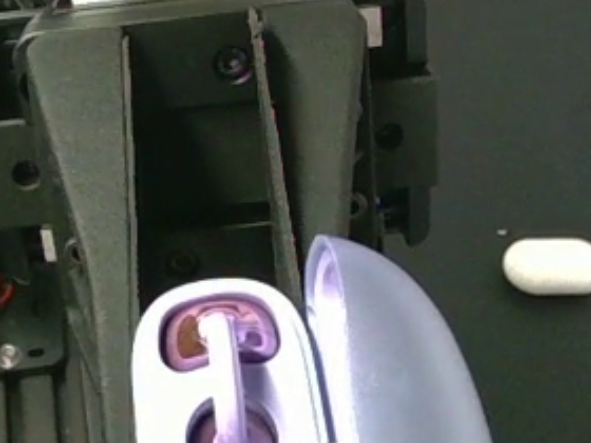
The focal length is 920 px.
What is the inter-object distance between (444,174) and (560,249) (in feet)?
0.359

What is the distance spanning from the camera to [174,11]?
7.07 inches

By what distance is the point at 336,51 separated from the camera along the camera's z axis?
17.2 centimetres

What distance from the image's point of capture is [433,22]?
84.3 centimetres

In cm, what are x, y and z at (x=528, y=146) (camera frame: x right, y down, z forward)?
(18.0, -6.1, 74.9)

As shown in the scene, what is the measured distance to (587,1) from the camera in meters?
0.883

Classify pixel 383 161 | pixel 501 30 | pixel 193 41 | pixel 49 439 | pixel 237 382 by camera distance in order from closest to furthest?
pixel 237 382 < pixel 193 41 < pixel 383 161 < pixel 49 439 < pixel 501 30

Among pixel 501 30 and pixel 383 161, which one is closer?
pixel 383 161

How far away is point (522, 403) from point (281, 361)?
49.5 cm

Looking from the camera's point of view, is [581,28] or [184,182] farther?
[581,28]

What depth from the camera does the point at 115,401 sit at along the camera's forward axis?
0.470 feet

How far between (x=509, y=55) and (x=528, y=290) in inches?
10.16

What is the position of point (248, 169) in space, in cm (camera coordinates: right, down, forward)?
(-1.0, -1.1, 19.2)

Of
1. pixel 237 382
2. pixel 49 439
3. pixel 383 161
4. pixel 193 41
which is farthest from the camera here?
pixel 49 439

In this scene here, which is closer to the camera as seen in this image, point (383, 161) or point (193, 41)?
point (193, 41)

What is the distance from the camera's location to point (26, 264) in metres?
0.598

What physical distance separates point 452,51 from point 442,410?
733 millimetres

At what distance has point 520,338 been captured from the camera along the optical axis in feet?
2.073

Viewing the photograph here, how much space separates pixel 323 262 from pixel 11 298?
502mm

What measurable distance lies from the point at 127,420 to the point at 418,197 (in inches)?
3.91

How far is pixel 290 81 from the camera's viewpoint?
6.62 inches

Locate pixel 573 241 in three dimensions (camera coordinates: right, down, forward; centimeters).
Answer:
(18.6, 1.1, 66.4)

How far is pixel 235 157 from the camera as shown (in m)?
0.191
